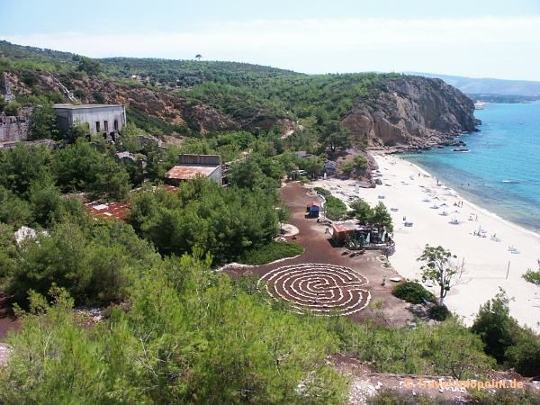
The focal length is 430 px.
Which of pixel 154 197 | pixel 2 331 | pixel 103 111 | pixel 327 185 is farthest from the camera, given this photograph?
pixel 327 185

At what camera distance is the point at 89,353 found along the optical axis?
9898mm

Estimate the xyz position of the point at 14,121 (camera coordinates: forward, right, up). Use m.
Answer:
(45.44, -26.99, 8.62)

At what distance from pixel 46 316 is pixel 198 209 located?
66.0ft

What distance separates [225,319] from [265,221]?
24.8m

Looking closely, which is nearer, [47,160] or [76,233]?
[76,233]

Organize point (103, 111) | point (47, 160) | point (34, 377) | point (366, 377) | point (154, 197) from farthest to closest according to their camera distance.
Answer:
1. point (103, 111)
2. point (47, 160)
3. point (154, 197)
4. point (366, 377)
5. point (34, 377)

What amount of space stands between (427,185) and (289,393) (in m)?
62.6

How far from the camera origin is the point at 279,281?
30422mm

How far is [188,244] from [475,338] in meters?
18.6

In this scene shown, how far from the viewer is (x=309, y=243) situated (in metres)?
37.8

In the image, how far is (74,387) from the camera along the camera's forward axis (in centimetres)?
900

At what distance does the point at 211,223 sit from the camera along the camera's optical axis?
31.5m

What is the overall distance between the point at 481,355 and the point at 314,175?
49878 millimetres

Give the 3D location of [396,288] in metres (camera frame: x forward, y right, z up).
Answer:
(29.73, 8.75, -5.95)

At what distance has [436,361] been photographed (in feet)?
55.6

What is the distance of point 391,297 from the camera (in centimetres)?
2911

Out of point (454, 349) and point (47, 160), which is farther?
point (47, 160)

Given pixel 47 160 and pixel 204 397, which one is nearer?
pixel 204 397

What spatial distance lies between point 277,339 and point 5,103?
49.3m

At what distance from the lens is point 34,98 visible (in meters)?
52.9

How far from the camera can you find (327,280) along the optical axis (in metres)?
31.0

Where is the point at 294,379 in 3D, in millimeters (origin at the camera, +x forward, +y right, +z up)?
(9492, 547, -3908)
